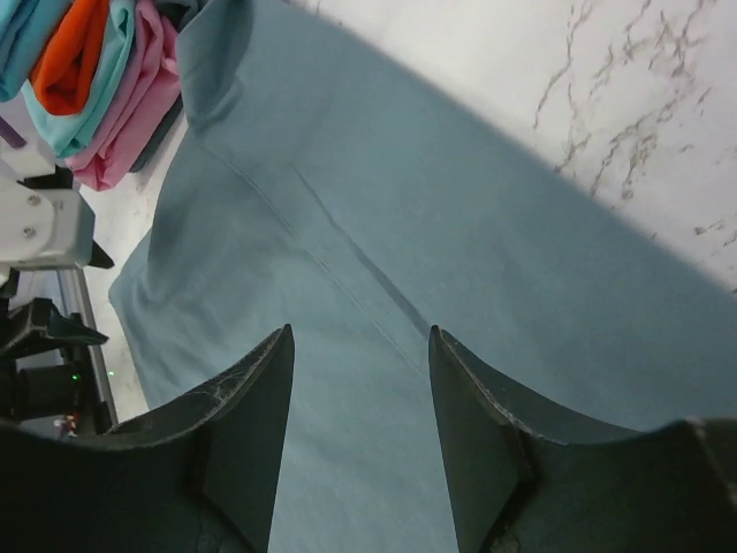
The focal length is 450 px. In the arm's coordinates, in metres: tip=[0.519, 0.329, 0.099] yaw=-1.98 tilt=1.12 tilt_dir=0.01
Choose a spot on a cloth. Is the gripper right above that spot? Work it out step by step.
Cloth: at (339, 202)
Where the gripper would land: (472, 334)
Offset right in the picture ≈ -0.087 m
Offset up in the picture ≈ 0.079 m
Picture right, in the arm's axes = (cos(yaw), sin(yaw)) = (cos(-1.98), sin(-1.98)) = (-0.398, -0.917)
Picture up, in the arm's axes = (-sin(yaw), cos(yaw)) = (0.917, -0.398)
Move = offset right × picture right + offset up × picture up = -0.087 × (-0.398, -0.917) + 0.079 × (0.917, -0.398) = (0.107, 0.048) m
New position = tip + move = (0.519, 0.329) + (0.107, 0.048) = (0.626, 0.377) m
Distance to move = √(0.107² + 0.048²) = 0.117 m
Lined up (within 0.02 m)? 0.117 ≥ 0.02, so no
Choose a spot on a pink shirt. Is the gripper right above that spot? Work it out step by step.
Pink shirt: at (146, 95)
Where the gripper would land: (472, 334)
Offset right in the picture ≈ -0.301 m
Offset up in the picture ≈ 0.213 m
Picture right, in the arm's axes = (cos(yaw), sin(yaw)) = (cos(-1.98), sin(-1.98)) = (-0.398, -0.917)
Picture up, in the arm's axes = (-sin(yaw), cos(yaw)) = (0.917, -0.398)
Move = offset right × picture right + offset up × picture up = -0.301 × (-0.398, -0.917) + 0.213 × (0.917, -0.398) = (0.315, 0.191) m
New position = tip + move = (0.519, 0.329) + (0.315, 0.191) = (0.834, 0.520) m
Distance to move = √(0.315² + 0.191²) = 0.368 m
Lined up (within 0.02 m)? 0.368 ≥ 0.02, so no
